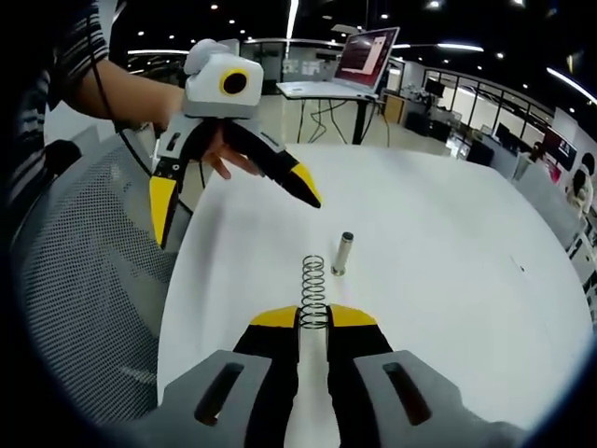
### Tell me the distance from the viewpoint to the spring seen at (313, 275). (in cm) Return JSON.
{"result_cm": 21.3}

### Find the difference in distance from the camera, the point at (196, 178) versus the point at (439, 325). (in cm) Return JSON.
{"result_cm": 174.0}

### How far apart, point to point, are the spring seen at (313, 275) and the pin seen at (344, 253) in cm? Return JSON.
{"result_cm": 4.6}

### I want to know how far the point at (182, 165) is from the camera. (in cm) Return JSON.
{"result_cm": 13.1}

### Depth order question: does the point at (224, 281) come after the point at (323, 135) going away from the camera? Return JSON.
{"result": false}

